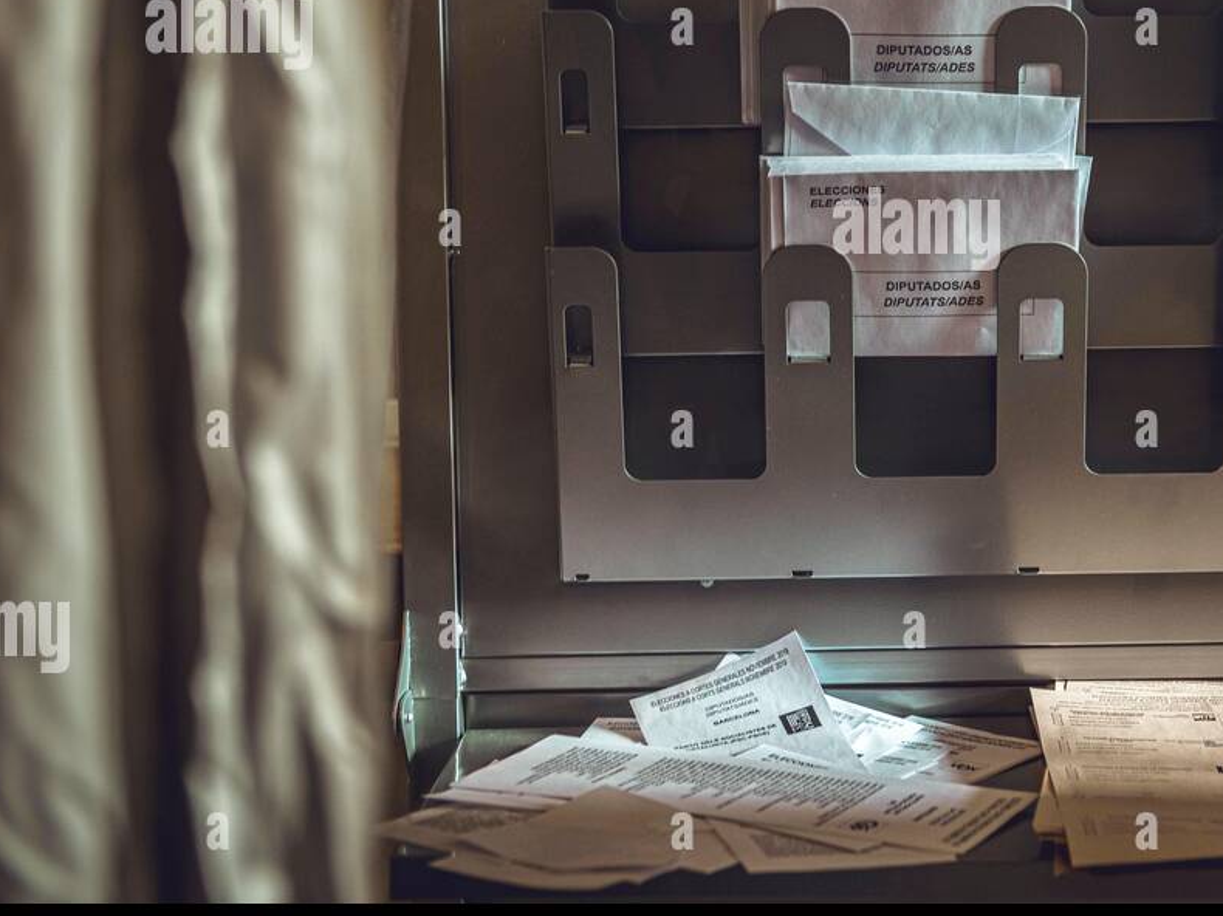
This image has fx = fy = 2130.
Along the viewing direction, how far away is the white ballot paper at (760, 791)? Tell me briefly.

Roughly 0.997 m.

